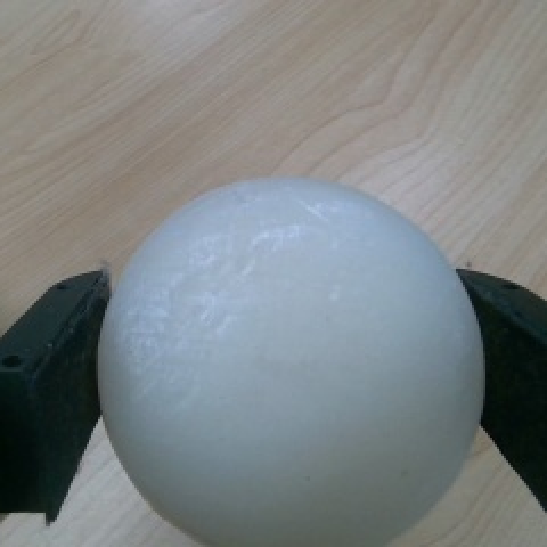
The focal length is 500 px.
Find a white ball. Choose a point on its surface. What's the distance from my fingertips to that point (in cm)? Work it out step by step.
Where the fingertips would meet: pixel (270, 306), depth ≈ 11.4 cm
White ball: pixel (292, 347), depth ≈ 6.9 cm
Ahead = object depth - fingertip depth = 6.9 - 11.4 = -4.5 cm
Right of the fingertips ≈ -0.1 cm
Down from the fingertips ≈ 0.3 cm
Distance = √(ahead² + right² + down²) = √((-4.5)² + (-0.1)² + 0.3²) = 4.5 cm
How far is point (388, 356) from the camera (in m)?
0.071
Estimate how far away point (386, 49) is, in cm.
24.2
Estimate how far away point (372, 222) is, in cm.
7.9
